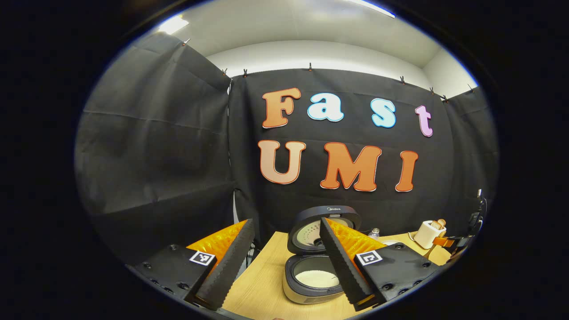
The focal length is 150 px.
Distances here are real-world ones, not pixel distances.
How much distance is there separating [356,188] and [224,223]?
37.97 inches

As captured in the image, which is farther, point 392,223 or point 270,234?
point 270,234

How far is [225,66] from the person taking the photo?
1.027 meters

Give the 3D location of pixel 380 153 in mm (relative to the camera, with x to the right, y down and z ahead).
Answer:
(612, -69, 744)

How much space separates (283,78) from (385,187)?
114.7 cm

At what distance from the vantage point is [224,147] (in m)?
0.989

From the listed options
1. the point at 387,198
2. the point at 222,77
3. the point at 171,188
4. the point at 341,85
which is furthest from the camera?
the point at 222,77

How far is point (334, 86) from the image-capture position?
81.8 cm

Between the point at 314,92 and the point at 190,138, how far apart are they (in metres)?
0.853

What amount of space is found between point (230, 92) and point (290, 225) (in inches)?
50.78

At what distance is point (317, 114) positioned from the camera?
856 millimetres

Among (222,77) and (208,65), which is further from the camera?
(222,77)

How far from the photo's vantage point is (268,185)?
98.3 centimetres

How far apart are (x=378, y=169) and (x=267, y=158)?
747 mm

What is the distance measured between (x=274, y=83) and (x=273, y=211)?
3.625ft

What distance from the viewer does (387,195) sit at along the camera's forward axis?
73.5 centimetres

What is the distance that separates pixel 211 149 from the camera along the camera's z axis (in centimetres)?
84.8

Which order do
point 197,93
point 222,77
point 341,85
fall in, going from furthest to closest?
point 222,77 → point 341,85 → point 197,93

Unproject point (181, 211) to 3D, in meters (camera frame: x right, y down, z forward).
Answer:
(-0.528, 0.287, 0.553)

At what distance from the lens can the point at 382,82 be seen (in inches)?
28.00

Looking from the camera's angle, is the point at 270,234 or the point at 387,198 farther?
the point at 270,234

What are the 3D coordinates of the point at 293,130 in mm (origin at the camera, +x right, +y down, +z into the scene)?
(63, -242, 900)

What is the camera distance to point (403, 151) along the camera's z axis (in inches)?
27.39
